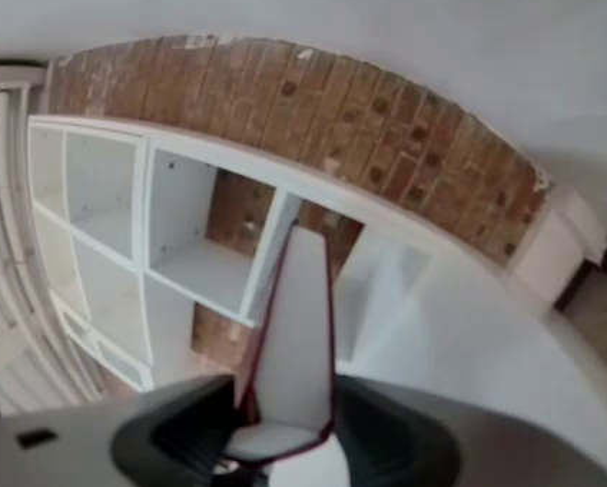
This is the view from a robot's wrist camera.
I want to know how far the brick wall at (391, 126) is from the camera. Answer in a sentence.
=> Seen from the camera, the brick wall at (391, 126) lies at a depth of 41.8 cm.
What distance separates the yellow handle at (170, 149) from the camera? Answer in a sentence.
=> I don't see any yellow handle in this image.
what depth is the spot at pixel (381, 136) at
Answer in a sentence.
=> Seen from the camera, the spot at pixel (381, 136) lies at a depth of 41.9 cm.
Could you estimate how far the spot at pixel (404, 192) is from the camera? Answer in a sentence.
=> From where the picture was taken, the spot at pixel (404, 192) is about 42.8 cm away.
